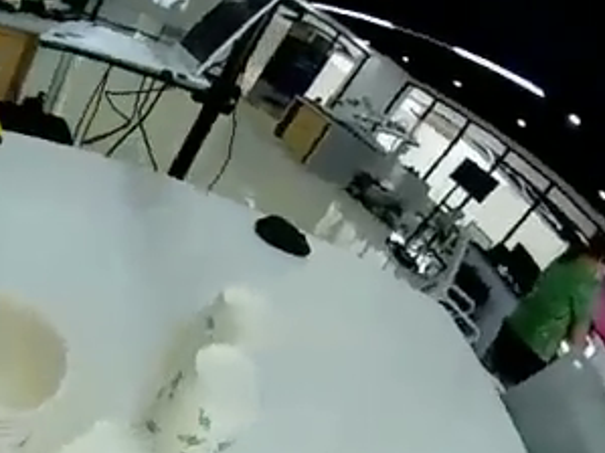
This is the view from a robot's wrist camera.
Operator: Could you check if the spot at pixel (371, 53) is closer to the camera than 1000 centimeters? Yes or no?
Robot: yes
Operator: Of the white worktop near (340, 439) and the spot at pixel (344, 215), which lies nearer to the camera? Use a full sentence.
Robot: Comparing the white worktop near (340, 439) and the spot at pixel (344, 215), the smaller distance from the camera belongs to the white worktop near (340, 439).
Operator: Give an estimate of the distance between the white worktop near (340, 439) and the spot at pixel (128, 391). Use a full sentence.
Robot: The 3D distance between the white worktop near (340, 439) and the spot at pixel (128, 391) comes to 23 centimeters.
Operator: The spot at pixel (296, 138) closer than 900 centimeters to the lens? Yes or no?
Robot: yes
Operator: Which is at a greater distance from the camera, the spot at pixel (128, 391) or the spot at pixel (512, 207)? Use a full sentence.
Robot: Of the spot at pixel (128, 391) and the spot at pixel (512, 207), the one with the larger depth is the spot at pixel (512, 207).
Operator: What's farther from the viewpoint: the spot at pixel (302, 110) or the spot at pixel (116, 435)? Use a full sentence.
Robot: Seen from the camera, of the spot at pixel (302, 110) and the spot at pixel (116, 435) the further one is the spot at pixel (302, 110).
